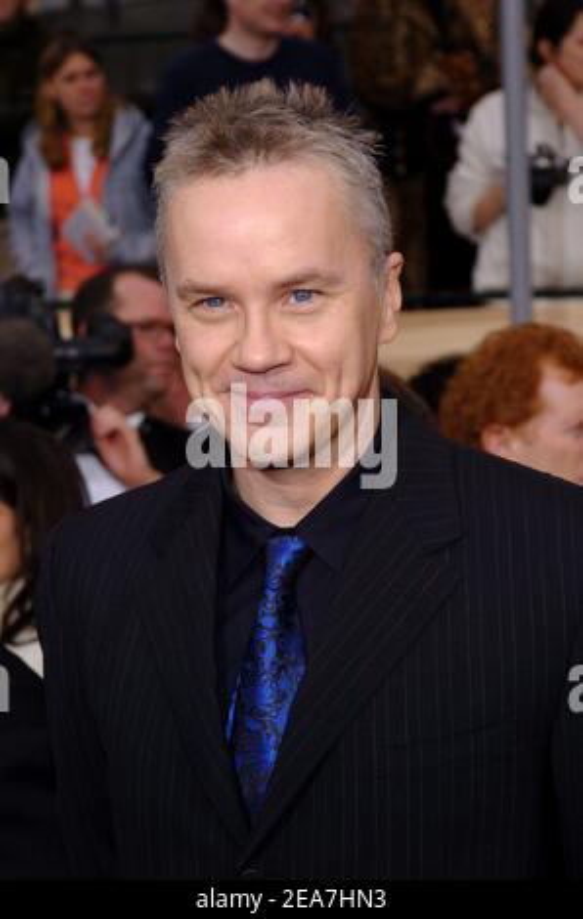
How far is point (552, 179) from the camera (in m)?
4.340
